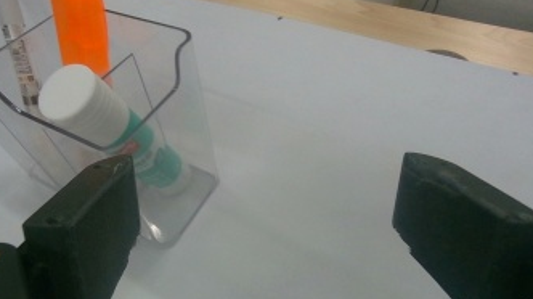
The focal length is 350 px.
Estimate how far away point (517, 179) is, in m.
0.211
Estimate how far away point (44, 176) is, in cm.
21.3
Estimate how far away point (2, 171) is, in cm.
24.3
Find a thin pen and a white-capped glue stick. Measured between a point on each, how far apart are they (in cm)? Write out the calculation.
Thin pen: pixel (12, 39), depth ≈ 19.1 cm
White-capped glue stick: pixel (113, 119), depth ≈ 14.4 cm
Gap in the image plane ≈ 9.0 cm
Depth gap = 19.1 - 14.4 = 4.7 cm
Distance = √(gap in the image plane² + depth gap²) = √(9.0² + 4.7²) = 10.2 cm
